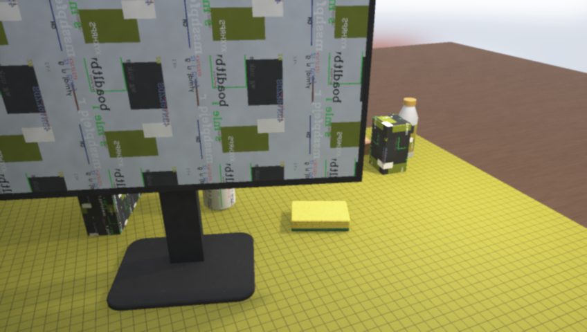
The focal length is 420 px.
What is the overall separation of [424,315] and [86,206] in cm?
59.5

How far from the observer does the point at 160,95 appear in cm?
55.8

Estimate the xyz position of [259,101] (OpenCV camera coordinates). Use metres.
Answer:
(-0.046, -0.089, 0.575)

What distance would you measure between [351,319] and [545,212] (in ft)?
1.67

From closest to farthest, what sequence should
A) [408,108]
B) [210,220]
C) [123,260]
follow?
[123,260] < [210,220] < [408,108]

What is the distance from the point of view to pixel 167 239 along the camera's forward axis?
670mm

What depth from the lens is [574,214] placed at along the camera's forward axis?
6.890ft

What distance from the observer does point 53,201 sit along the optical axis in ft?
2.92

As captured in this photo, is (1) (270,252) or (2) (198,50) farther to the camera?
(1) (270,252)

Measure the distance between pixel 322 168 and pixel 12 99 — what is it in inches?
16.77

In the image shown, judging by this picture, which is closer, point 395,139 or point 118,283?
point 118,283

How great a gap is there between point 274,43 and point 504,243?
0.55 metres

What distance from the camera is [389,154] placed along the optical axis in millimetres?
975

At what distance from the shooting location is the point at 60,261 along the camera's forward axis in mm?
713

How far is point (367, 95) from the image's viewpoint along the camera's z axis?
0.59m

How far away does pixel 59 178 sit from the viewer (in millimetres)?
595

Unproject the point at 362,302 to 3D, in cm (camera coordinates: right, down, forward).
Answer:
(10.3, 20.4, 62.4)
